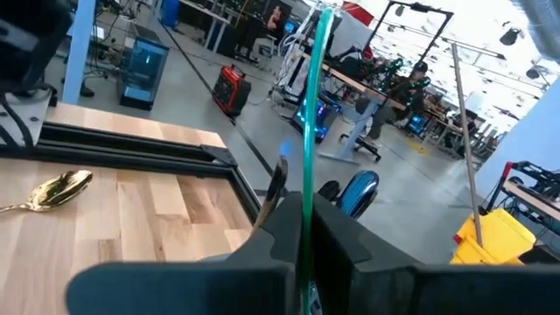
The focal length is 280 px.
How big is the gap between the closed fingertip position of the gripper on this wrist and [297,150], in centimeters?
298.8

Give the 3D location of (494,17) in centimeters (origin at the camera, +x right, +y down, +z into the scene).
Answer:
(314.3, -201.5, 408.7)

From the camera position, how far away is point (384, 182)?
3426mm

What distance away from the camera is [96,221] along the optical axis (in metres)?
0.327

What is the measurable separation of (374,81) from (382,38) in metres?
1.407

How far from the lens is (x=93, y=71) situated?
8.100 feet

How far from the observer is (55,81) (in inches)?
79.31

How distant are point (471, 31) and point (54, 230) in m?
5.467

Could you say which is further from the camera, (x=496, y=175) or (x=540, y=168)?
(x=496, y=175)

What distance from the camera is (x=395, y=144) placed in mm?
4989

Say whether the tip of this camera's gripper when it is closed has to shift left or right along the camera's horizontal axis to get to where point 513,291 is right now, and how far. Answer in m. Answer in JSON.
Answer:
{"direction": "right", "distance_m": 0.019}

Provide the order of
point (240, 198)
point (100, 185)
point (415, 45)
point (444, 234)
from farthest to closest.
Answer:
point (415, 45) > point (444, 234) > point (240, 198) > point (100, 185)

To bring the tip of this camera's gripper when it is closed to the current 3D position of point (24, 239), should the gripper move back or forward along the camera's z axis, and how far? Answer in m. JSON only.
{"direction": "forward", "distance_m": 0.165}

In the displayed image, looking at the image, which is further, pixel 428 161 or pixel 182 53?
pixel 428 161

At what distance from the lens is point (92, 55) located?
2598mm

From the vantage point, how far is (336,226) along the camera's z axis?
76 mm

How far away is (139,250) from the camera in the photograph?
1.050ft

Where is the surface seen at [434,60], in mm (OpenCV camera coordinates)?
(2494, -1520, 4508)

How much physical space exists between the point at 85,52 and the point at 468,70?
5094 mm

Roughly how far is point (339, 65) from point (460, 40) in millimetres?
2441

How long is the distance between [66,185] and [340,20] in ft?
13.216

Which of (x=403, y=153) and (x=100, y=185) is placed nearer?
(x=100, y=185)

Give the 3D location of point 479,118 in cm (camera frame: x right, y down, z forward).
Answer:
(326.2, -60.6, 456.0)

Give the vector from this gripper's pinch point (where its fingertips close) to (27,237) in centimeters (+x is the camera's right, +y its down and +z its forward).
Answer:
(-25.7, 6.2, 16.8)

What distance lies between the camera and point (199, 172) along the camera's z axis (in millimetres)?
497

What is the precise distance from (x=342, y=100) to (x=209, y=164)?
131.22 inches

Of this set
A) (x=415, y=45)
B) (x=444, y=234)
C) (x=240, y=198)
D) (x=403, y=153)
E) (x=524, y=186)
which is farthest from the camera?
(x=403, y=153)
